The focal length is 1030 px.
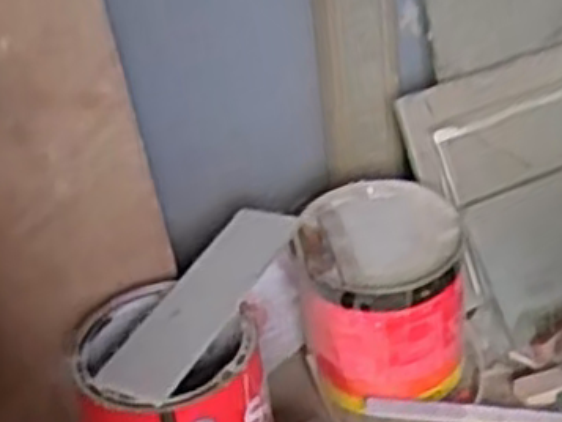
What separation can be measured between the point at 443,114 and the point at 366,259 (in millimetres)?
180

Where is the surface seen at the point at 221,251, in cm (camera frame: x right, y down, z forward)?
(-5.1, 3.4, 89.5)

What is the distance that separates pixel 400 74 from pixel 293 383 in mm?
326

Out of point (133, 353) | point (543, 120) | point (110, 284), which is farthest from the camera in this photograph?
point (543, 120)

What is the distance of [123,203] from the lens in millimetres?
891

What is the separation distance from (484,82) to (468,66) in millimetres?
50

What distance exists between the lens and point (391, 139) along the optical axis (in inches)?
41.09

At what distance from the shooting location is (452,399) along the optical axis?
94.7cm

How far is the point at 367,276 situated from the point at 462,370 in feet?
0.481

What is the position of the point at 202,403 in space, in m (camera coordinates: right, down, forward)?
(-0.059, 0.144, 0.788)

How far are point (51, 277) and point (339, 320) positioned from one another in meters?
0.251

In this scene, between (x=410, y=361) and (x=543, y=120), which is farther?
(x=543, y=120)

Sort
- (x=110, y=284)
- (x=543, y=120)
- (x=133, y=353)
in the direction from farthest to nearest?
(x=543, y=120), (x=110, y=284), (x=133, y=353)

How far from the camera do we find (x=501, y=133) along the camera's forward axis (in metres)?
1.013

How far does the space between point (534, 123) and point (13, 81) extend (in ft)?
1.675

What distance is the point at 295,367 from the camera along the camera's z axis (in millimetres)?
996

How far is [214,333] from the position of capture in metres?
0.839

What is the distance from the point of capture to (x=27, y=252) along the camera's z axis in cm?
88.0

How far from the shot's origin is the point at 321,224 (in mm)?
930

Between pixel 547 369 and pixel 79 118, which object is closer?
pixel 79 118

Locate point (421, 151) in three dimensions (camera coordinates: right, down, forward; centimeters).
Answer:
(13.5, -5.7, 99.4)

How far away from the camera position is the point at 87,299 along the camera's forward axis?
0.915m
